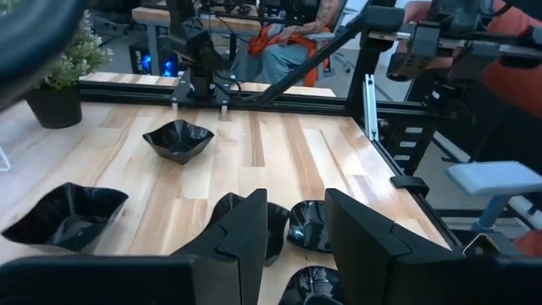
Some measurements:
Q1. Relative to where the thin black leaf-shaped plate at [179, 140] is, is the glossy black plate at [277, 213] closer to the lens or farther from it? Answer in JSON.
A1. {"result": "closer"}

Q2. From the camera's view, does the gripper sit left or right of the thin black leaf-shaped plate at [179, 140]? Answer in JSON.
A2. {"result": "right"}

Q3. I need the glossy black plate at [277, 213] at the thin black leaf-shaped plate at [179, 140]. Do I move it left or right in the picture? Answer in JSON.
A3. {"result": "left"}

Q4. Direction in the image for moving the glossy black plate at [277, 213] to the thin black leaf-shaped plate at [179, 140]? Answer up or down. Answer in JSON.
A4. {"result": "up"}

